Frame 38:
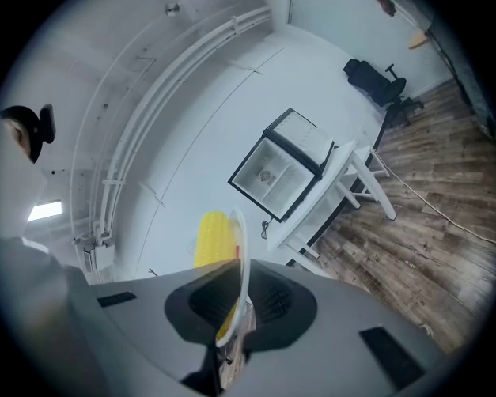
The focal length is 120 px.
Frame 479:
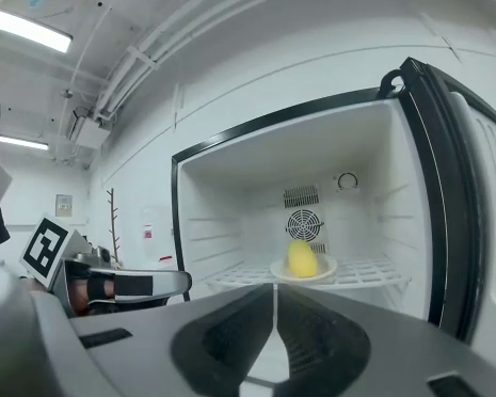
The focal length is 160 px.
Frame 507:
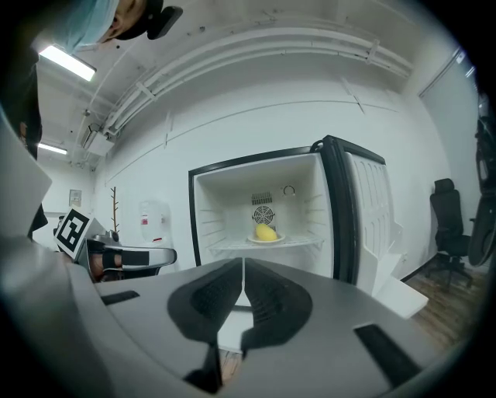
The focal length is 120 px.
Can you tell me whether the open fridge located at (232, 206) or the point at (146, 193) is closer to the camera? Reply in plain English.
The open fridge located at (232, 206) is closer.
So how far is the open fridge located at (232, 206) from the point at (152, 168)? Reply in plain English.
Straight line: 5.0 ft.
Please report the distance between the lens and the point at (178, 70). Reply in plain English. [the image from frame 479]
5.4 ft.
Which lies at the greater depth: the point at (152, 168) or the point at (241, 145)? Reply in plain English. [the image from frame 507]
It's the point at (152, 168).
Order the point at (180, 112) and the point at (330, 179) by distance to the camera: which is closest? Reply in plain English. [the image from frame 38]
Going with the point at (330, 179).
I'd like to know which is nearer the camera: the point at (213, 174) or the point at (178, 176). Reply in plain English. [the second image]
The point at (178, 176) is nearer the lens.
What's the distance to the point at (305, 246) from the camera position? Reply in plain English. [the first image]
The depth is 3.9 ft.
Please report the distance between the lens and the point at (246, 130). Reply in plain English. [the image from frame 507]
3.5 ft from the camera.
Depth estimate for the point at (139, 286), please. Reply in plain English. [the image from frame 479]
Estimated at 0.4 ft.
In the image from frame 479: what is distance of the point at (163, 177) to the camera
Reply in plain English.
The camera is 4.9 ft from the point at (163, 177).
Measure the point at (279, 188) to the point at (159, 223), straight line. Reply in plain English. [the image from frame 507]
Estimated: 4.3 ft.
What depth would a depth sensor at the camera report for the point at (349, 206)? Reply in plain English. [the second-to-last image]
About 1.1 ft.
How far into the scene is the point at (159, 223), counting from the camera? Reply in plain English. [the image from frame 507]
Somewhere near 3.7 ft.
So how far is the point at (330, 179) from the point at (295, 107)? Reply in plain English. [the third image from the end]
Close to 4.2 ft.
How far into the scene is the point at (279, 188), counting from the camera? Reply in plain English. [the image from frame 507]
It's 1.6 ft away.
